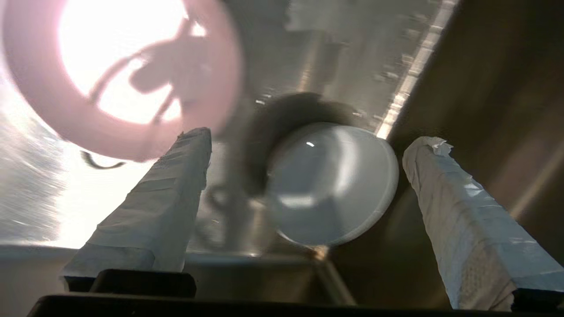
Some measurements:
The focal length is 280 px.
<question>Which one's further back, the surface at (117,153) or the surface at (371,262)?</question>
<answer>surface at (371,262)</answer>
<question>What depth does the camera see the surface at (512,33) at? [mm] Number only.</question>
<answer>221</answer>
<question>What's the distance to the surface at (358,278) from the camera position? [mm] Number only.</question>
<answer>332</answer>
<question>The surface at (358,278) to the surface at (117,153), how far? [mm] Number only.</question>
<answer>283</answer>
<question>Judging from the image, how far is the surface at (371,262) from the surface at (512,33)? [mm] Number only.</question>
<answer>253</answer>
